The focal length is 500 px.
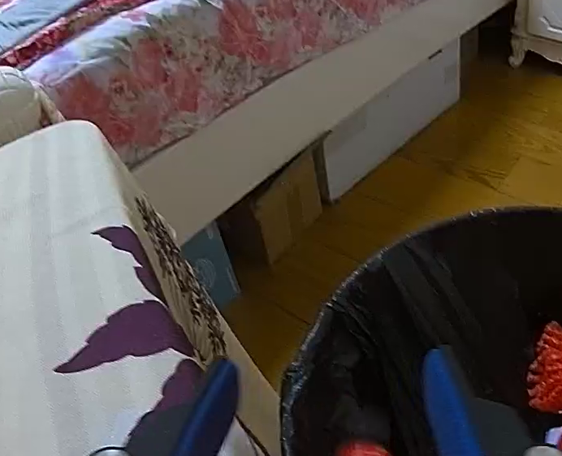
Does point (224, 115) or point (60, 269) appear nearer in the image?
point (60, 269)

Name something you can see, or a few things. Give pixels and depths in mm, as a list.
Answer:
- black bag (527, 221): 288 mm
- cloth-covered table (15, 265): 224 mm

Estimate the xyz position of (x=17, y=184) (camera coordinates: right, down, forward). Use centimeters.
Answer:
(-16.8, -2.8, 28.4)

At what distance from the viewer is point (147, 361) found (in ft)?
0.57

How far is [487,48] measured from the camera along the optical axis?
1.76 meters

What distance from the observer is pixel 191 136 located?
74.2 centimetres

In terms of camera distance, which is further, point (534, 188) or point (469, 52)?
point (469, 52)

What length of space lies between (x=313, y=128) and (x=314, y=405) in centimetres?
78.8

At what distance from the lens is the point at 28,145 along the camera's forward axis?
322mm

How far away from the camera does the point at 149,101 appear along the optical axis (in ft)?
2.15

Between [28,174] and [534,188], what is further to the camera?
[534,188]

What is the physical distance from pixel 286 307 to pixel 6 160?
736 millimetres

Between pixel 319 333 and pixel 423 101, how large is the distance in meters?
1.21

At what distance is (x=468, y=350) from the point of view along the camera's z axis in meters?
0.29

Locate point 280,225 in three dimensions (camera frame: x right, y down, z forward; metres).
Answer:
(-0.001, -0.006, 1.049)

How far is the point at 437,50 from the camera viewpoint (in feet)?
4.21

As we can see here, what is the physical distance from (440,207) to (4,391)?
109.0 centimetres

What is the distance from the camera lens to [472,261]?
296 millimetres
